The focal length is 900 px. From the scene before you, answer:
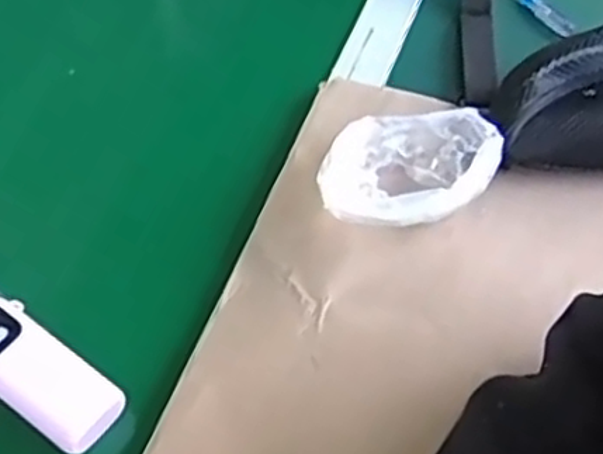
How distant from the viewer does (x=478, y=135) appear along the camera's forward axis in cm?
56.7

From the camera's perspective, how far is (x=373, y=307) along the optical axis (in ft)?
1.712

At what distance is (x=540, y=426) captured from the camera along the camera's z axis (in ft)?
1.321

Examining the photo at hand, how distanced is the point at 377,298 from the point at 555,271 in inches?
4.33

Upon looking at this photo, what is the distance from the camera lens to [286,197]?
1.886ft

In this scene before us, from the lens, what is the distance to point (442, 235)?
21.79 inches

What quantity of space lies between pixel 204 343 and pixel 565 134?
26.7 cm

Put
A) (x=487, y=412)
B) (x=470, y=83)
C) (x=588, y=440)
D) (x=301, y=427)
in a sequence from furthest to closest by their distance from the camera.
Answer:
(x=470, y=83), (x=301, y=427), (x=487, y=412), (x=588, y=440)

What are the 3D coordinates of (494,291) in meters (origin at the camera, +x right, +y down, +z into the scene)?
(0.115, 0.038, 0.527)

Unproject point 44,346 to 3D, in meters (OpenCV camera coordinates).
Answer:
(-0.144, 0.068, 0.515)

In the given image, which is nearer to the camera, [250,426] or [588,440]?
[588,440]

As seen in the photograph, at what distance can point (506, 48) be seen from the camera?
65.9 cm

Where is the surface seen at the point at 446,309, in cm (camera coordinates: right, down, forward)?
(8.5, 4.9, 52.0)

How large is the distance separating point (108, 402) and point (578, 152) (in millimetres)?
330

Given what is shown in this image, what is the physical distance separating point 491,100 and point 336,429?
277mm

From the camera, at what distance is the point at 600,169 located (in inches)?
22.70

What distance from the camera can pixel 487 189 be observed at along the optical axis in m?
0.564

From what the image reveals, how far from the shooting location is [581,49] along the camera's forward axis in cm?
59.1

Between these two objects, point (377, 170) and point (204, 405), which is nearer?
point (204, 405)

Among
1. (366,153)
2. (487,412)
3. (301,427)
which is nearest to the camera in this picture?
(487,412)

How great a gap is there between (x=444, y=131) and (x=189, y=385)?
22.8cm

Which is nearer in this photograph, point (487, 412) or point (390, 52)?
point (487, 412)

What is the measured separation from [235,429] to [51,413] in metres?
0.102
